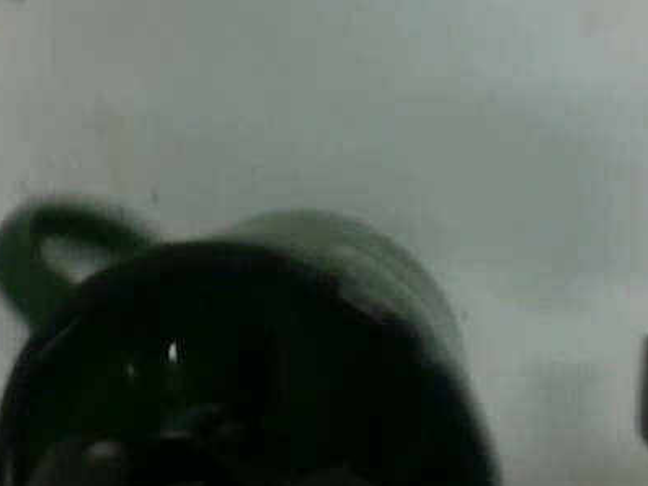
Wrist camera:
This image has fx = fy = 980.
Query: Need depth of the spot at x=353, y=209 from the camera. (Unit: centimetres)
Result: Roughly 24.9 centimetres.
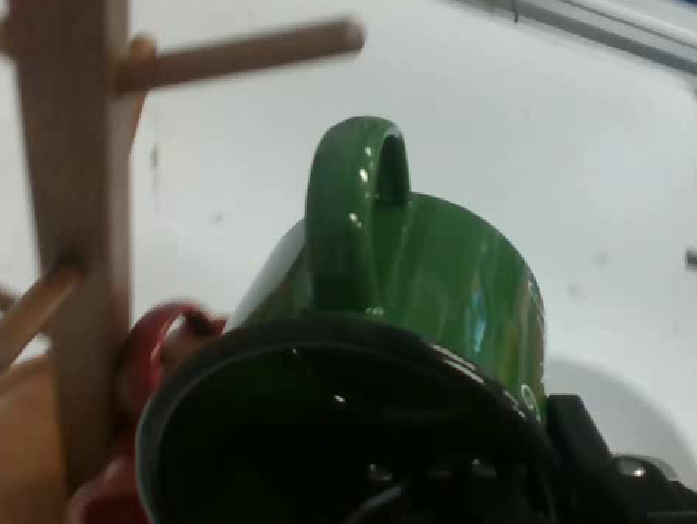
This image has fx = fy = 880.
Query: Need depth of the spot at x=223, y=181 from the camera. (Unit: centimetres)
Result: Roughly 58.7 centimetres.
